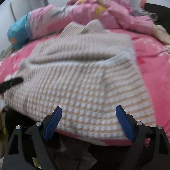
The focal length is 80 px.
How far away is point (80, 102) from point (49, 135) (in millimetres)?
99

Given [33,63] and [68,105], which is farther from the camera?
[33,63]

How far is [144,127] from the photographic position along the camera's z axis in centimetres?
5.5

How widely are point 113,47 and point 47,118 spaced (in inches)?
9.00

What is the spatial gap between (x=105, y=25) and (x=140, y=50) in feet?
1.023

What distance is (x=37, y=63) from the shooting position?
24.1 cm

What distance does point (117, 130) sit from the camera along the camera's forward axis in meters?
0.120

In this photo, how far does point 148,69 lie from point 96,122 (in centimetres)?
21.0

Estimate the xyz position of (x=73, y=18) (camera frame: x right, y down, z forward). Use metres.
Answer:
(-0.080, -0.435, 0.391)

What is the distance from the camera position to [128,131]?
66mm

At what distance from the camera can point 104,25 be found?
0.400 m

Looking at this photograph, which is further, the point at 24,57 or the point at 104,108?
the point at 24,57

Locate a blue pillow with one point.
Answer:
(18, 35)

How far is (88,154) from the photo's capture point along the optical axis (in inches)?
17.74

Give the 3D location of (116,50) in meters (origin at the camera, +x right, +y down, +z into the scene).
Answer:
(0.085, -0.097, 0.197)

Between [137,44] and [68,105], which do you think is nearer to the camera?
[68,105]

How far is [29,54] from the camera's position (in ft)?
1.190

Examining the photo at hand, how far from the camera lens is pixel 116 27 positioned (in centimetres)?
39.0
